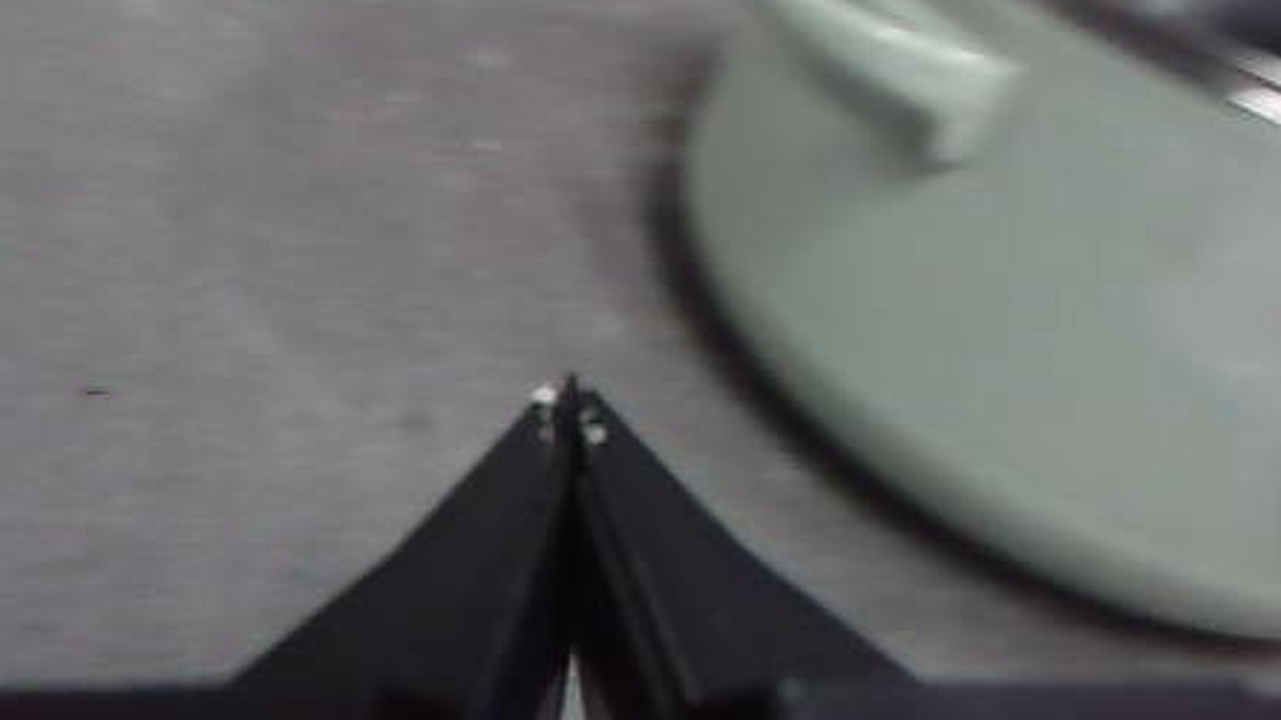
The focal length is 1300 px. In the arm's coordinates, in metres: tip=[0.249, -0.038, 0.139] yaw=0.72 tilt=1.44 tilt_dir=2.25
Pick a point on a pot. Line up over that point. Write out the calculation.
Pot: at (1075, 171)
Going straight down, the gripper lands: below the picture
Offset right in the picture ≈ 0.109 m
Offset up in the picture ≈ 0.128 m
Picture right, in the arm's axes = (cos(yaw), sin(yaw)) = (cos(0.72), sin(0.72)) = (0.752, 0.659)
Picture up, in the arm's axes = (-sin(yaw), cos(yaw)) = (-0.659, 0.752)
Move = offset right · picture right + offset up · picture up = 0.109 · (0.752, 0.659) + 0.128 · (-0.659, 0.752) = (-0.002, 0.168) m
Target = tip + move = (0.249, -0.038) + (-0.002, 0.168) = (0.247, 0.130) m
Length of the move = √((-0.002)² + 0.168²) = 0.168 m
Already lined up (within 0.02 m)? 0.168 ≥ 0.02, so no
